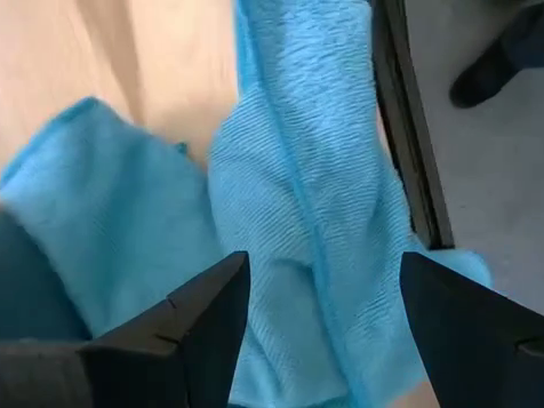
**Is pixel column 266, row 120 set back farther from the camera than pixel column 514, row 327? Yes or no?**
Yes

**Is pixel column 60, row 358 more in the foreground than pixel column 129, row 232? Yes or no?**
Yes

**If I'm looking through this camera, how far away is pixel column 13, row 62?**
I'd say 20.2 centimetres.

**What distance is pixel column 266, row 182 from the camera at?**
The camera is 16.3 centimetres from pixel column 266, row 182.

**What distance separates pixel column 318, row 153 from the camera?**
Estimated at 16.3 centimetres.

